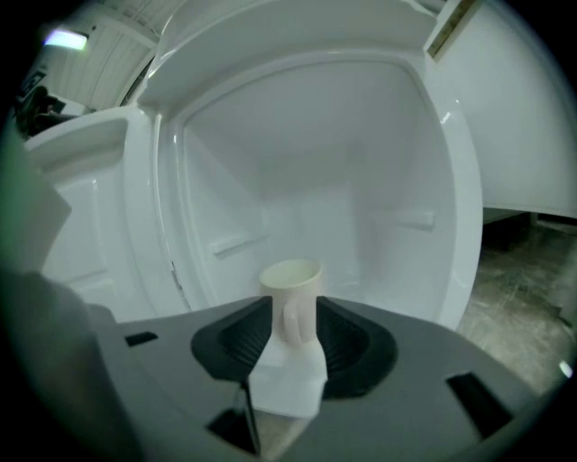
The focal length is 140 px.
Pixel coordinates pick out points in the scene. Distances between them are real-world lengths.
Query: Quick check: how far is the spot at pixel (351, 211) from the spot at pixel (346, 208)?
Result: They're about 0.9 centimeters apart.
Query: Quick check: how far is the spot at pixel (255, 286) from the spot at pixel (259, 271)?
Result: They're about 2.8 centimeters apart.
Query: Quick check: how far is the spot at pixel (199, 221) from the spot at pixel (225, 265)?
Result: They're about 6.3 centimeters apart.
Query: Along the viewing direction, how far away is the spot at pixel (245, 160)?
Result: About 21.8 centimeters from the camera.
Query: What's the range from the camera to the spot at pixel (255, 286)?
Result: 21.1 centimeters or so.
